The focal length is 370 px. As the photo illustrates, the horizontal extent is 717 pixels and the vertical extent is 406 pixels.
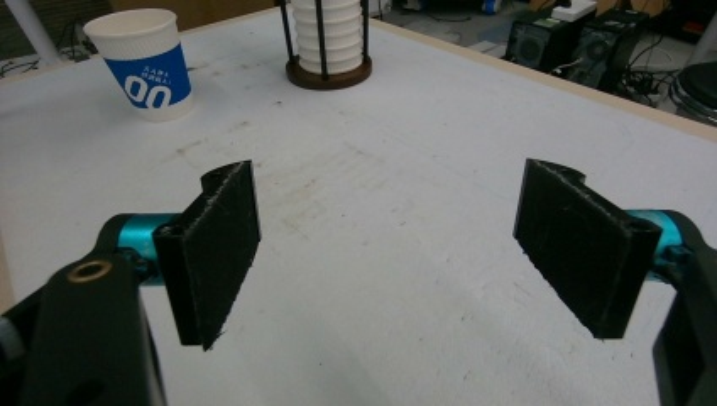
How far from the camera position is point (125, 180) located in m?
0.315

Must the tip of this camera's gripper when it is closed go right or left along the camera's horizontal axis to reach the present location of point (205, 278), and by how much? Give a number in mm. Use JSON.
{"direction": "left", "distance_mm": 41}

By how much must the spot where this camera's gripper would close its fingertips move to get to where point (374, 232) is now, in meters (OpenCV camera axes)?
(0.002, 0.015, 0.148)

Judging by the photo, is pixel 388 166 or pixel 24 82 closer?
pixel 388 166

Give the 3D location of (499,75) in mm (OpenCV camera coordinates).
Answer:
(170, -153, 440)

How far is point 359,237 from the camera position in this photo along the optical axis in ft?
0.845

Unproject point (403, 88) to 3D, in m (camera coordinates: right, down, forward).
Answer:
(0.051, -0.131, 0.423)

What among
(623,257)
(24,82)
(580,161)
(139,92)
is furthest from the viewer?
(24,82)

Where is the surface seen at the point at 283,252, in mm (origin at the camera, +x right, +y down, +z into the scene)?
(-51, 34, 250)

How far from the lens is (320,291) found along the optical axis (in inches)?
8.91

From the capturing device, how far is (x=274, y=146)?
34.4cm

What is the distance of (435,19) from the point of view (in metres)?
2.672

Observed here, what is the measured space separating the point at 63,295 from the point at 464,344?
0.185 metres

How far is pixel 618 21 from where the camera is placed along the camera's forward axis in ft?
4.841

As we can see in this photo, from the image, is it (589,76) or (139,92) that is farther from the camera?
(589,76)

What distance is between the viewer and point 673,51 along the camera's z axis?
6.771 ft

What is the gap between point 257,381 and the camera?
188 millimetres

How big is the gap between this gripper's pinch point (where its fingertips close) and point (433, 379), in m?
0.115

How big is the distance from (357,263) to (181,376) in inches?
4.59

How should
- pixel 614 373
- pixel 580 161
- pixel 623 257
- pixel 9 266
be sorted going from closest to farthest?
pixel 623 257 → pixel 614 373 → pixel 9 266 → pixel 580 161

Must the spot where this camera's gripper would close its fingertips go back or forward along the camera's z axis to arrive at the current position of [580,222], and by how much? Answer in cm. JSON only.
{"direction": "back", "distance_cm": 3.3}

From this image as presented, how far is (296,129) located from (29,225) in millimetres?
227

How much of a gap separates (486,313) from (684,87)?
1.030 m

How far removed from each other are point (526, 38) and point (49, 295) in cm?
173.7

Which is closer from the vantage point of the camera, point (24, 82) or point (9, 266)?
point (9, 266)

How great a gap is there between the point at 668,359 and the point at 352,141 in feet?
0.980

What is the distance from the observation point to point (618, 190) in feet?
0.934
